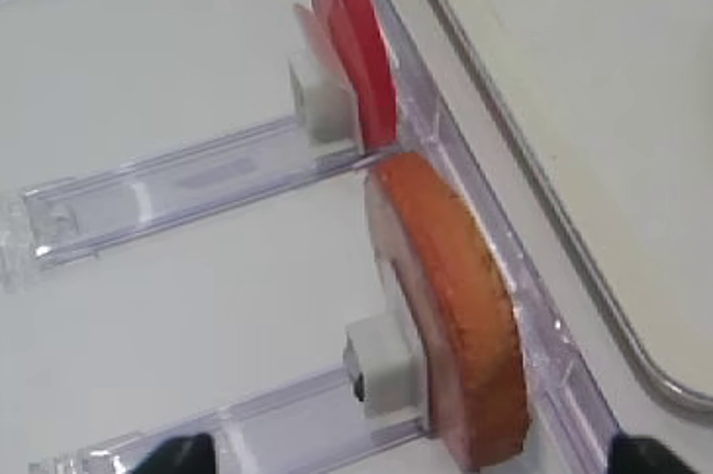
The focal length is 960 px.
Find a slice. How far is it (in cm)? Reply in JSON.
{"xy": [426, 234], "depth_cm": 25.3}
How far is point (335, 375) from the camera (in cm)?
33.6
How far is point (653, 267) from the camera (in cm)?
35.7
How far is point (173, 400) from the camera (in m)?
0.334
